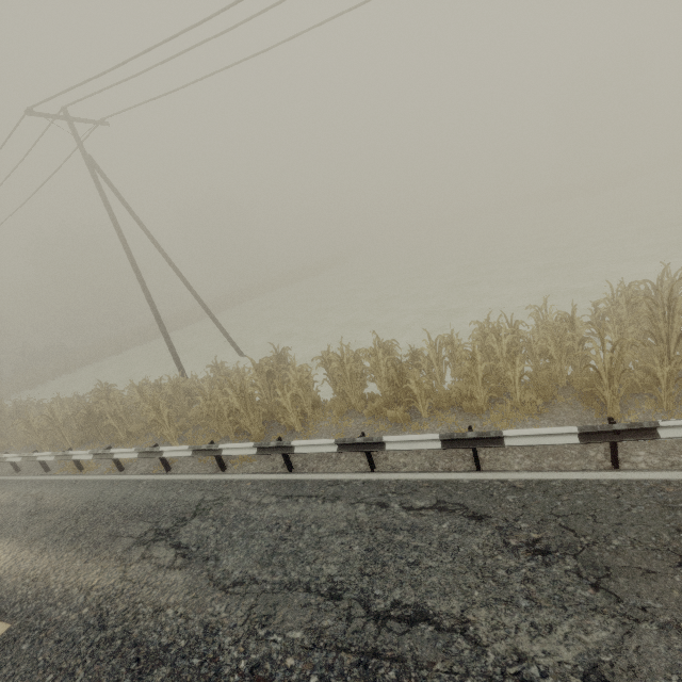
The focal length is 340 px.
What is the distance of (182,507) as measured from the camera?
24.2 feet

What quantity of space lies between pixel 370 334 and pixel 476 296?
249 inches

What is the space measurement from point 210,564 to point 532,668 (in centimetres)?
468

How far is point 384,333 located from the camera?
1745 centimetres

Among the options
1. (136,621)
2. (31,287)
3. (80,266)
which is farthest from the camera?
(31,287)

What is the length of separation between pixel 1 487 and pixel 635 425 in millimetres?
17161

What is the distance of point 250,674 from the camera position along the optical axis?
3.95 m

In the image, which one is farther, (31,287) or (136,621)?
(31,287)

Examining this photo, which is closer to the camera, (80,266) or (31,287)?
(80,266)

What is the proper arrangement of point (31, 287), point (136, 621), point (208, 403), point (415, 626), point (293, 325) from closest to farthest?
point (415, 626), point (136, 621), point (208, 403), point (293, 325), point (31, 287)

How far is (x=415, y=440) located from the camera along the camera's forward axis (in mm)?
6020

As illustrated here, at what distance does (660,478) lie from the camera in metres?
4.83

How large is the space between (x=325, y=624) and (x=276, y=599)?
866 mm

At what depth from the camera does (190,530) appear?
660cm

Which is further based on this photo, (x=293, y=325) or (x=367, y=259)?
(x=367, y=259)

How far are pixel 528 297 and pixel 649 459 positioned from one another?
39.6 ft

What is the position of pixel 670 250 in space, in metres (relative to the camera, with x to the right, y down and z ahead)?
(15.79, -4.31, 16.33)

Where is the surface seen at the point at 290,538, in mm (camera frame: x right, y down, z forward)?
(-844, 3295, 5684)

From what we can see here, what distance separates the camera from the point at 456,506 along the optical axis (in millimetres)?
5348
